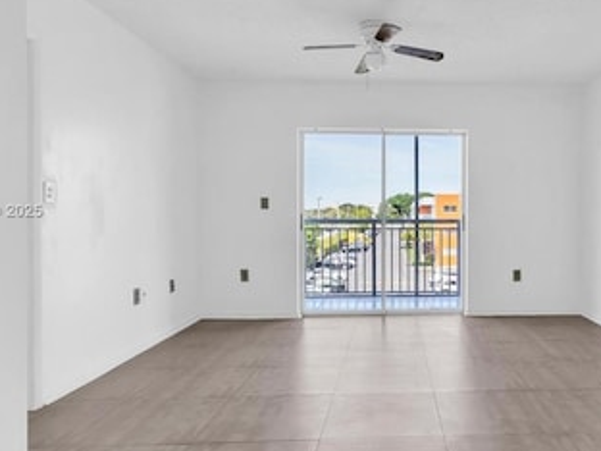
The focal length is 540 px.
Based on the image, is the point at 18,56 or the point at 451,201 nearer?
the point at 18,56

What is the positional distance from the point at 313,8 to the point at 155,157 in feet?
6.31

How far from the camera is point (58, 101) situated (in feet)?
11.3

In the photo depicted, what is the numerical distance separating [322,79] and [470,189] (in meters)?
1.83

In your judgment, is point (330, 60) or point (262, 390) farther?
point (330, 60)

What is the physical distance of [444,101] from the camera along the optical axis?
5297 millimetres

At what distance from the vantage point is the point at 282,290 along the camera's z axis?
557cm

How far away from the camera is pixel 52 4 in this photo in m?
3.34

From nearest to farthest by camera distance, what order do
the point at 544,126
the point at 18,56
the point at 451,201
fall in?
the point at 18,56 → the point at 544,126 → the point at 451,201

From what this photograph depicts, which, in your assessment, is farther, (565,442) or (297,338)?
(297,338)

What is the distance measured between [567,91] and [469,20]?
7.47 feet

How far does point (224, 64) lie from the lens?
498cm

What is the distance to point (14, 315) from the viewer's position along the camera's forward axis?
2194 mm

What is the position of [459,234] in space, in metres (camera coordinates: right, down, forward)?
(1.80, 0.10, 5.84)

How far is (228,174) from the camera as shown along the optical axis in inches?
222

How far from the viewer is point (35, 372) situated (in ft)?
10.8

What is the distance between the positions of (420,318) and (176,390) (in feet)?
8.58

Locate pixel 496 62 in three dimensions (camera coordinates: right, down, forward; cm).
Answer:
(170, -142, 442)

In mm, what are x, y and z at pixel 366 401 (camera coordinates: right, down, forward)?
(395, 993, 3064)

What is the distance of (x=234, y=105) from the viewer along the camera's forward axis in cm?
558

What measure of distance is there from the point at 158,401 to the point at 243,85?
3306mm

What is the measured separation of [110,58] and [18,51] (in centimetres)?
184

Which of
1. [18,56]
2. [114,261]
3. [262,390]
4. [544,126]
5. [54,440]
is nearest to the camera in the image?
[18,56]
